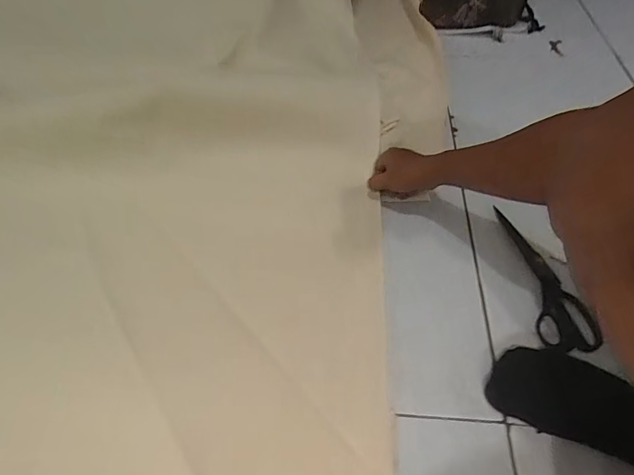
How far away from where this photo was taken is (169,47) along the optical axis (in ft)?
3.680

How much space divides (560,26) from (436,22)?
0.523 m

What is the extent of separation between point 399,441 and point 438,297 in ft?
0.669

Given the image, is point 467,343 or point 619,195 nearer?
point 619,195

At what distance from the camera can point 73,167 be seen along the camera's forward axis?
0.672m

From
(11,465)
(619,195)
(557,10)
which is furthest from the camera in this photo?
(557,10)

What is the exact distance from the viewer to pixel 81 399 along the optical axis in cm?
47.0

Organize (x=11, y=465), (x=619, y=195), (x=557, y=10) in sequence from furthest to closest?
(x=557, y=10) > (x=11, y=465) > (x=619, y=195)

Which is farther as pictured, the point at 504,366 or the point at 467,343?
the point at 467,343

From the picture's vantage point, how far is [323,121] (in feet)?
2.509

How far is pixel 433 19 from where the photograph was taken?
1028 millimetres

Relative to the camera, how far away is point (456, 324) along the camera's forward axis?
21.85 inches

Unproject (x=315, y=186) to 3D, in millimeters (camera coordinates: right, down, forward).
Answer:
(-3, -100, 796)

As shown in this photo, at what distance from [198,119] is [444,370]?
0.529 meters

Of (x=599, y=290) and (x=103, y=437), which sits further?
(x=103, y=437)

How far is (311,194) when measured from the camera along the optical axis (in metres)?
0.765

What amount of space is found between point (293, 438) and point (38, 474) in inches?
10.81

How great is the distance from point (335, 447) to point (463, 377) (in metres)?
0.182

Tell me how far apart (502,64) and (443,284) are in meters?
0.738

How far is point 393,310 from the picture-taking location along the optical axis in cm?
55.9

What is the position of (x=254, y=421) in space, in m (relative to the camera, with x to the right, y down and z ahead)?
(-0.073, 0.216, 0.472)

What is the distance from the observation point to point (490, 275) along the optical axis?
59.4cm

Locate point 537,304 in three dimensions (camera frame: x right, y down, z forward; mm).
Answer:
(304, 93, 555)
